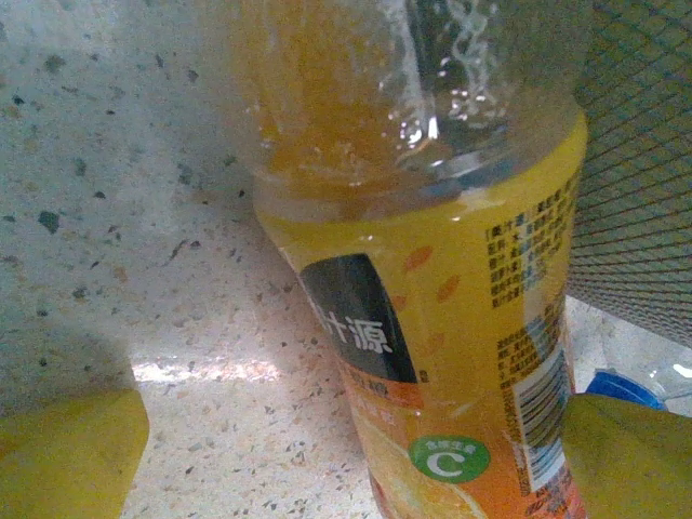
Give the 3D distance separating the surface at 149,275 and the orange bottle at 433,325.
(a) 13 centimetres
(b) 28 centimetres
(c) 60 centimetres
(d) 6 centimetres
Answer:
d
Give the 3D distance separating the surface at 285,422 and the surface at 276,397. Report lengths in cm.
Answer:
1 centimetre.
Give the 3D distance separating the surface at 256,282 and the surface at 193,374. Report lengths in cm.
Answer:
3 centimetres.
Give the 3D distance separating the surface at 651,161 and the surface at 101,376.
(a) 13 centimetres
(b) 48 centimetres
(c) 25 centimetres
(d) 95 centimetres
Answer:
a
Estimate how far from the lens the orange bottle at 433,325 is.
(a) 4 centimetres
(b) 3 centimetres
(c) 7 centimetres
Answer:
c
